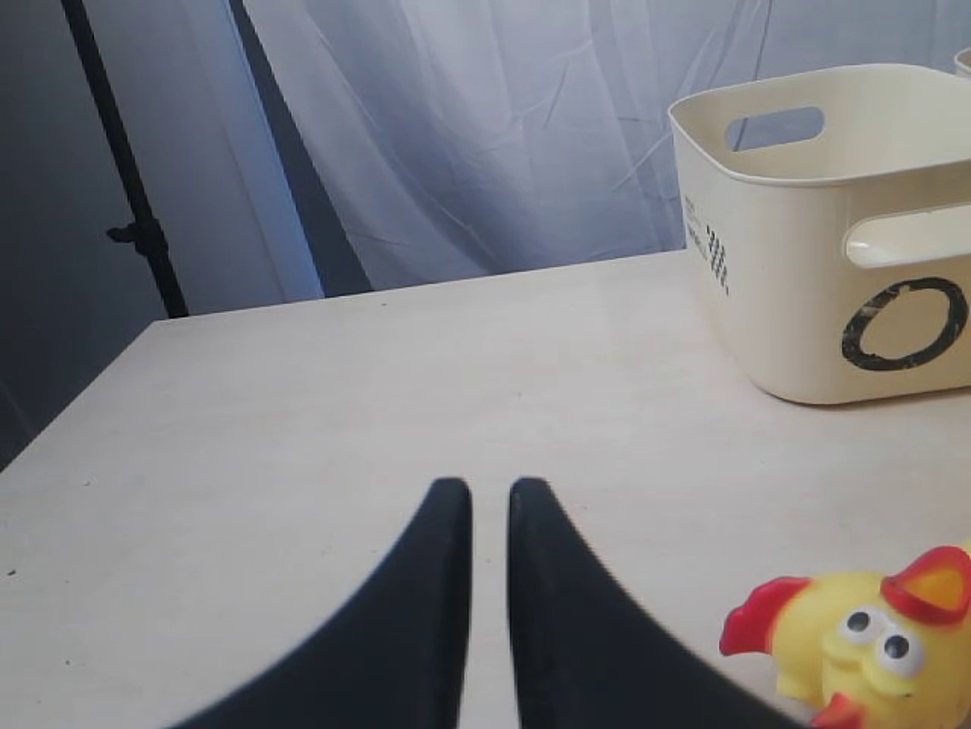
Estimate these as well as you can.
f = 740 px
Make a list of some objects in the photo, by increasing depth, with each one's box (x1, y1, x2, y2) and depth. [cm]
1. yellow chicken toy: [719, 541, 971, 729]; 23.3 cm
2. beige plastic basket: [669, 64, 971, 404]; 38.9 cm
3. beige plastic basket: [954, 49, 971, 79]; 53.1 cm
4. black metal stand: [61, 0, 188, 319]; 82.0 cm
5. white curtain: [246, 0, 971, 289]; 85.5 cm

